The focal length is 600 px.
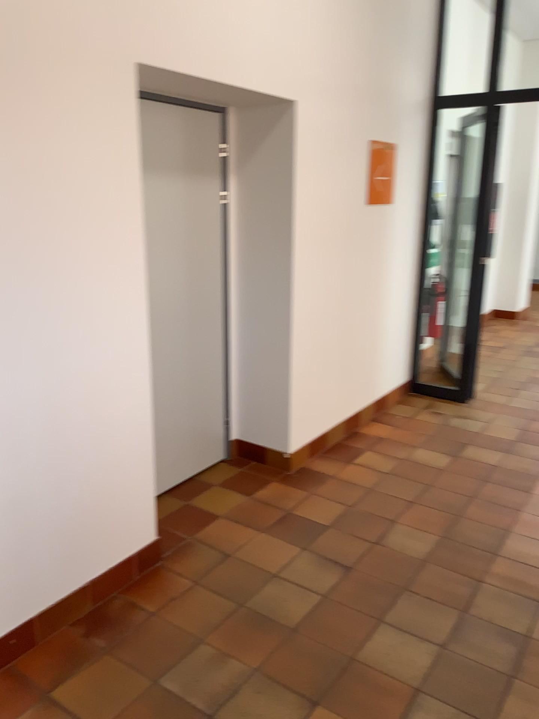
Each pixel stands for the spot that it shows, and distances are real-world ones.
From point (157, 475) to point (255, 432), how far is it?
70 centimetres

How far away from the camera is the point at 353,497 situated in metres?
3.33

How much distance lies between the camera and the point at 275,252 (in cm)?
338

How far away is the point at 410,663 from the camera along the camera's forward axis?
2.14m

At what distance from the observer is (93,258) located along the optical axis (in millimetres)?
2189

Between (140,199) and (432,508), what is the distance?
2193mm

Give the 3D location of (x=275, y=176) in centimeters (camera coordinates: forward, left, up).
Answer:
(328, -4, 96)

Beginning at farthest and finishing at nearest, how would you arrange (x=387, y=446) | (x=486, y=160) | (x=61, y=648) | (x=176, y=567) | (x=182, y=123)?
(x=486, y=160), (x=387, y=446), (x=182, y=123), (x=176, y=567), (x=61, y=648)

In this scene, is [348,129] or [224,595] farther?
[348,129]

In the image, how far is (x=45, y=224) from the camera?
2.00m

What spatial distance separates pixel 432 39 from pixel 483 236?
151cm

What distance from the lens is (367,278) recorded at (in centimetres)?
415

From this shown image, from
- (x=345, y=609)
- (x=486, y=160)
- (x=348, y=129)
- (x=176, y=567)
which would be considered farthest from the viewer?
(x=486, y=160)

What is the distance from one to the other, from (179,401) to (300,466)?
0.88 m

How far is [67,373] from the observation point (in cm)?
218

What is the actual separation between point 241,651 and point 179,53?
2.31 metres

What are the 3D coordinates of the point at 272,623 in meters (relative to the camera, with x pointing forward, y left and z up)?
(2.33, -0.02, -1.06)

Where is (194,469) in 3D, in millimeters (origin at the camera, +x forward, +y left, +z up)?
(3545, 444, -699)

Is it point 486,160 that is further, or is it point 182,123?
point 486,160

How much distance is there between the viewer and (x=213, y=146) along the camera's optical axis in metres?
3.28

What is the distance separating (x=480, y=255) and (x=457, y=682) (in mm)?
3407

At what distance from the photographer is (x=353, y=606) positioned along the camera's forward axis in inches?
95.7

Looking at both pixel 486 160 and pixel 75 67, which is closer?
pixel 75 67
